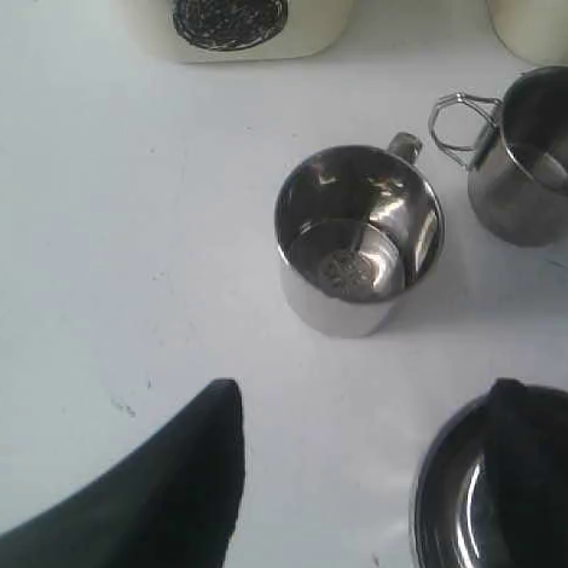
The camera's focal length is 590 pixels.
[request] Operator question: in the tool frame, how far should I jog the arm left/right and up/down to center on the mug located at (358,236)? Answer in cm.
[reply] left by 0.2, then down by 3.5
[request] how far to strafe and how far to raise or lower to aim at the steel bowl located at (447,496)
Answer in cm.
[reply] right by 4.2, then down by 14.0
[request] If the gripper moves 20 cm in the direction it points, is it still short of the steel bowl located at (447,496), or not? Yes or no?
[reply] No.
